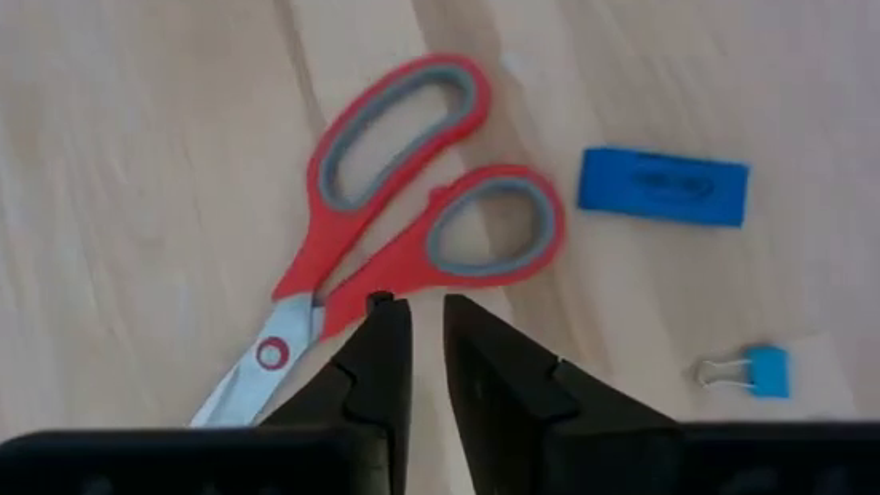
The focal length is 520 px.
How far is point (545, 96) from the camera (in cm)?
17.9
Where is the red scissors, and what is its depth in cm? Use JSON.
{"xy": [337, 232], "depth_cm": 17.9}
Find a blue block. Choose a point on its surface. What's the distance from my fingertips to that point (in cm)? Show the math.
Where the fingertips would meet: pixel (422, 311), depth ≈ 11.0 cm
Blue block: pixel (661, 187), depth ≈ 16.6 cm
Forward = object depth − fingertip depth = 16.6 − 11.0 = 5.6 cm
Right of the fingertips ≈ 8.3 cm
Down from the fingertips ≈ -3.0 cm
Distance = √(forward² + right² + down²) = √(5.6² + 8.3² + (-3.0)²) = 10.5 cm
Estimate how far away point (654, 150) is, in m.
0.17
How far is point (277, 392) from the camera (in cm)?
18.1
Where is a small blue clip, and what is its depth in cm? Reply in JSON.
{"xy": [753, 371], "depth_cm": 16.7}
